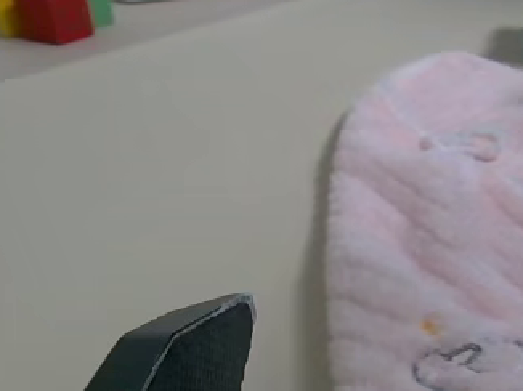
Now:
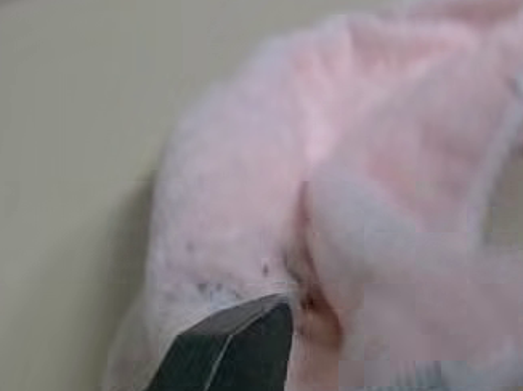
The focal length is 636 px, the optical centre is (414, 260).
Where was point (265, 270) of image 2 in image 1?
hidden
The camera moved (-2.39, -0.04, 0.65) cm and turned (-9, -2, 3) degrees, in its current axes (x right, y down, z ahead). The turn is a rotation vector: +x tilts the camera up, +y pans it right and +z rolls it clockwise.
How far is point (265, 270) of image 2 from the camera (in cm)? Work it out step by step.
Match in image 1: hidden, so can't triangulate
Depth by eye ≈ 15.3 cm
